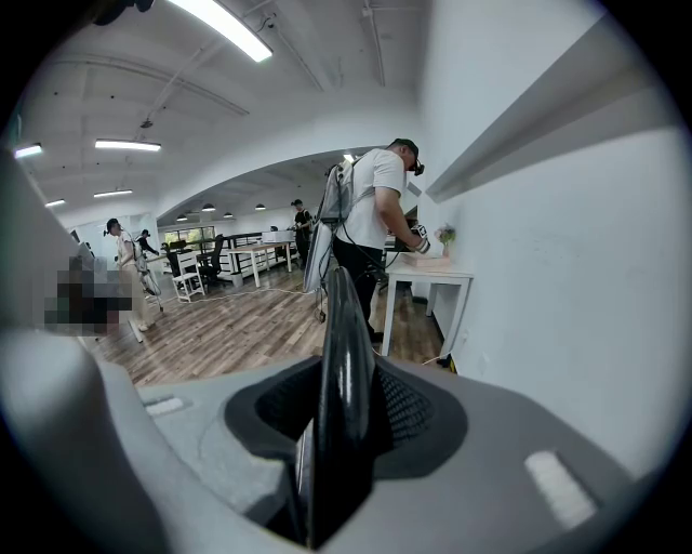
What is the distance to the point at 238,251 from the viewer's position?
283.9 centimetres

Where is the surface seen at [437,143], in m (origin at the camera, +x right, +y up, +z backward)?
(0.816, 1.202, -1.122)

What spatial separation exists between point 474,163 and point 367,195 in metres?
0.775

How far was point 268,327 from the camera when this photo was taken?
1.756 meters

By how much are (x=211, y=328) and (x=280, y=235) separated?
2.615 m

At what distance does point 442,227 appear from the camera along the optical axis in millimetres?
1317

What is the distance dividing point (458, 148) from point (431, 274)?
833 mm

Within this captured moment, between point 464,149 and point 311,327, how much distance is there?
2.010 metres

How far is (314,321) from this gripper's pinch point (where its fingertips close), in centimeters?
187.4

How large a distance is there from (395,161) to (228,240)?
11.961 ft

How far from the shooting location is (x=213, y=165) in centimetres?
250.5

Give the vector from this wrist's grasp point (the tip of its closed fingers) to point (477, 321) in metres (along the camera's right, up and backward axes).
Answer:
(0.804, -0.228, -0.717)

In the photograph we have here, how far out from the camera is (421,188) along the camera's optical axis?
1.840 metres

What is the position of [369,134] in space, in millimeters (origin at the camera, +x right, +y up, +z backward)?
(305, 1957, -1832)

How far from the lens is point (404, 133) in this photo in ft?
5.628

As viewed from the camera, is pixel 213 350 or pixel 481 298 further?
pixel 213 350

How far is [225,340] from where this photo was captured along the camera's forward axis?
1.471 m

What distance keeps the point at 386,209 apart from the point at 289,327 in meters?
1.605

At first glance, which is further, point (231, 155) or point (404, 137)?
point (231, 155)

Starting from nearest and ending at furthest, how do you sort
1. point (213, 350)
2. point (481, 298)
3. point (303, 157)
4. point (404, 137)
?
point (481, 298) → point (213, 350) → point (404, 137) → point (303, 157)

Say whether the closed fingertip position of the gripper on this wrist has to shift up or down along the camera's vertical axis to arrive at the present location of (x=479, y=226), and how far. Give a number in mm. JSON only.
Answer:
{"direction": "up", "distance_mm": 369}

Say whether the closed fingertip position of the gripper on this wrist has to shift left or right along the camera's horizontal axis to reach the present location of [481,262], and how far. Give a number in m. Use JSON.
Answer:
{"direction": "right", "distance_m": 0.834}

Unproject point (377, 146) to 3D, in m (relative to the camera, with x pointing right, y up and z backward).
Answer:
(0.424, 1.787, -1.886)

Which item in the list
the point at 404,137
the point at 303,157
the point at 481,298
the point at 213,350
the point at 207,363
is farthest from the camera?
the point at 303,157

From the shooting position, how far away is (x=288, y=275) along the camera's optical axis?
376.4 cm

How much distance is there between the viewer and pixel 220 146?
92.04 inches

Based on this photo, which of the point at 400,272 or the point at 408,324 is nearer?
the point at 400,272
